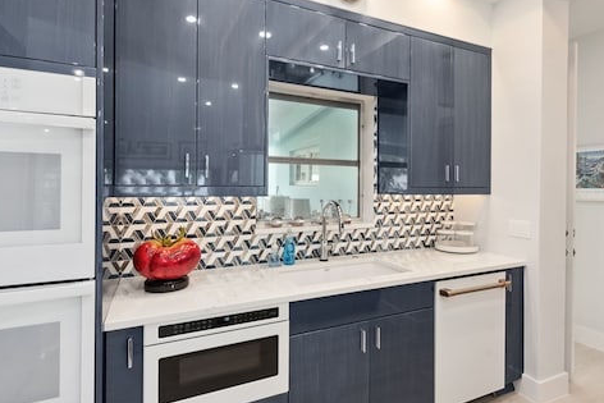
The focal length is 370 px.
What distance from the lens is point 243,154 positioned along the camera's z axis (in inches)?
76.7

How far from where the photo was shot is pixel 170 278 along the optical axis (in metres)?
1.76

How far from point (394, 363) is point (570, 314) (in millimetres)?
1554

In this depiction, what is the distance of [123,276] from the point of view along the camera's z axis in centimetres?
202

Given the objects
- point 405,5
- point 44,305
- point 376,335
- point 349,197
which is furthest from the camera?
point 349,197

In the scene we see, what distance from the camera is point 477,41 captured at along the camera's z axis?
263cm

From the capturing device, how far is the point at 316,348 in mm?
1809

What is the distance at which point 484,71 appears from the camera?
265cm

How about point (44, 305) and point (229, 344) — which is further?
point (229, 344)

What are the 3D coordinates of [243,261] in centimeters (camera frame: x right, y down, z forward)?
(-35, 36, 228)

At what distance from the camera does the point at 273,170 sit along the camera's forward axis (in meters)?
2.51

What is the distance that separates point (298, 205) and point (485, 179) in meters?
1.42

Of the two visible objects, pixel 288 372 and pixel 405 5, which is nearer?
pixel 288 372

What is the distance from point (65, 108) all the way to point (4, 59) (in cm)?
22

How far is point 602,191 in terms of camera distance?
3.14 meters

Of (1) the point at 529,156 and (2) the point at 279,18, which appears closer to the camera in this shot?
(2) the point at 279,18

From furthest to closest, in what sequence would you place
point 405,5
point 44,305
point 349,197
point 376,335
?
point 349,197
point 405,5
point 376,335
point 44,305

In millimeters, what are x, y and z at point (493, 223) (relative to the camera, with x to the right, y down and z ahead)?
(1434, 160, 2678)

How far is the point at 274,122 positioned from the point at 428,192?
1.17 m

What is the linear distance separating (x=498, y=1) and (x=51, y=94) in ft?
9.64

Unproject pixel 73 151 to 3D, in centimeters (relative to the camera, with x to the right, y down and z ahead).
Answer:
(-77, -17, 128)

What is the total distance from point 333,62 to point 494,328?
196 cm

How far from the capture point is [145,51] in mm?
1736
